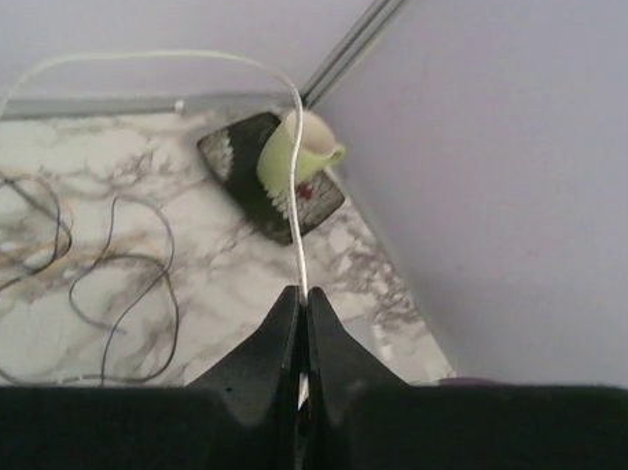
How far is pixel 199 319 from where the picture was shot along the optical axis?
0.627 m

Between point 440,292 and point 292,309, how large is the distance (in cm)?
84.1

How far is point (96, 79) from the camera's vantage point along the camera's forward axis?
696 millimetres

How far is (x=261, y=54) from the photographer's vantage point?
0.839m

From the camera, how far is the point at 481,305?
0.882 m

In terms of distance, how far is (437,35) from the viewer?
831mm

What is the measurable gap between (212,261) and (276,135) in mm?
198

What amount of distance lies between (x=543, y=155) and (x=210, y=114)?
49.3 centimetres

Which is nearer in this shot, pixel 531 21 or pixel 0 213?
pixel 0 213

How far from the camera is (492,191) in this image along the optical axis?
82.7 centimetres

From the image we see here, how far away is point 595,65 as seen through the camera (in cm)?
69.3

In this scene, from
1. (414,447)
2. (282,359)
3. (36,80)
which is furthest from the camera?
(36,80)

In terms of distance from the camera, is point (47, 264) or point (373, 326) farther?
point (373, 326)

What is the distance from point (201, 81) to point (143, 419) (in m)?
0.845

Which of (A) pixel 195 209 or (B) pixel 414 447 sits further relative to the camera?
(A) pixel 195 209

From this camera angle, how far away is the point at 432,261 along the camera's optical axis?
92.8 cm

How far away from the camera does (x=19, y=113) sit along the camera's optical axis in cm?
63.1

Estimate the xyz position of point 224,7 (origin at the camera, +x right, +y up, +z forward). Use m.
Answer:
(-0.117, 0.299, 0.700)

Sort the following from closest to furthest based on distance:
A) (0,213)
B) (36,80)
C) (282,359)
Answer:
(282,359) → (0,213) → (36,80)

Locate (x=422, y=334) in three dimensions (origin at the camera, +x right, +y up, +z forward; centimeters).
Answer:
(16.9, -15.5, 84.1)

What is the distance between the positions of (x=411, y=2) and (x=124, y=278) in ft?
1.999

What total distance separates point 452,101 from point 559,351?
41.5cm

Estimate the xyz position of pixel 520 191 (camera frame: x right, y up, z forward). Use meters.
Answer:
(0.306, 0.064, 0.799)
